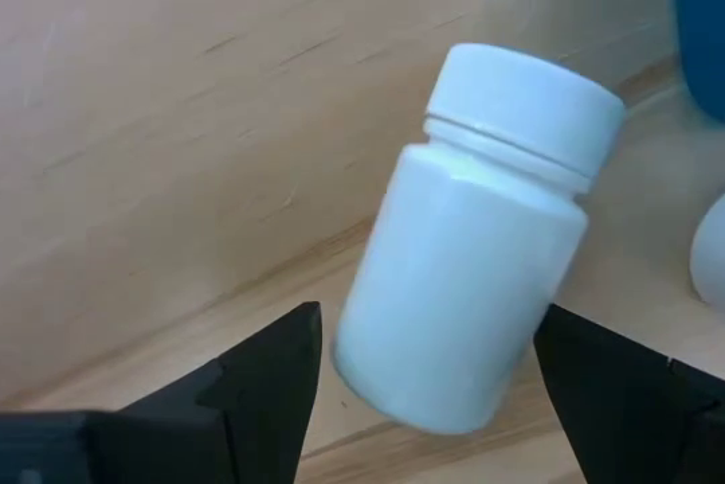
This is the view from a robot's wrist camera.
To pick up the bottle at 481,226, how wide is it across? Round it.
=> 0.04 m
